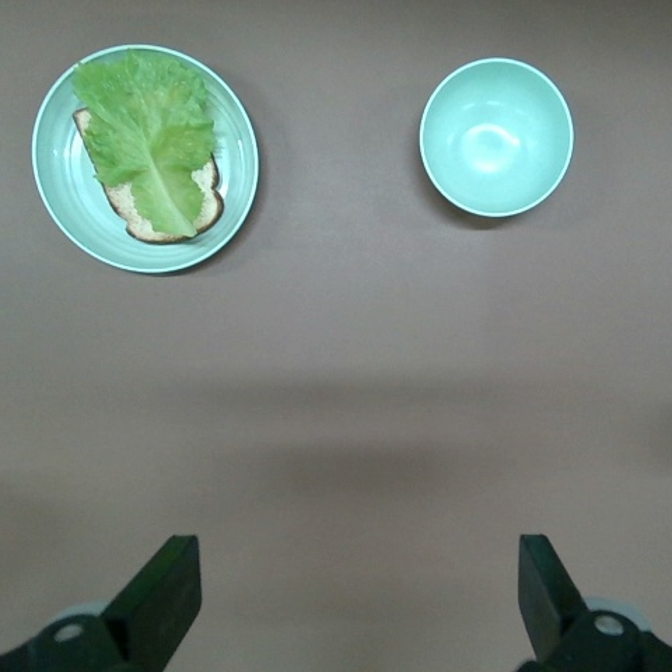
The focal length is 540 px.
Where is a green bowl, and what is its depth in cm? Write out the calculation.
Location: (497, 129)
Edge pixels: (497, 58), (497, 216)
Apparent span = 216 - 58 = 158 px
True span ~ 13.4 cm
Distance = focal length * true span / apparent span = 540 * 13.4 / 158 = 45.8 cm
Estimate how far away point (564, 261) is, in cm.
54.1
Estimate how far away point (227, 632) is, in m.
0.571
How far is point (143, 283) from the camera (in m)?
0.523
